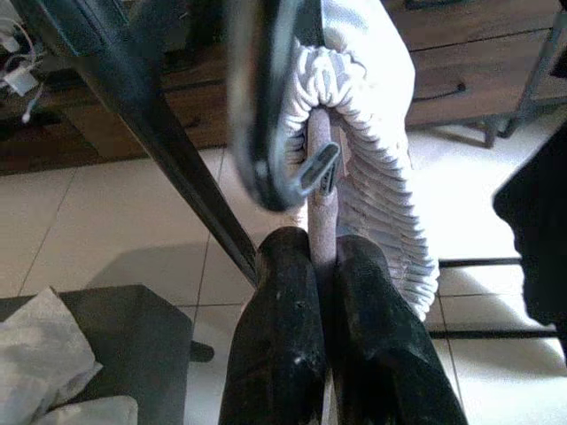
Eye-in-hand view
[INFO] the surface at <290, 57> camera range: 0.08 meters.
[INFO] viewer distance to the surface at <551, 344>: 0.68 meters.
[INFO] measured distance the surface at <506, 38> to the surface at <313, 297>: 0.79 meters.
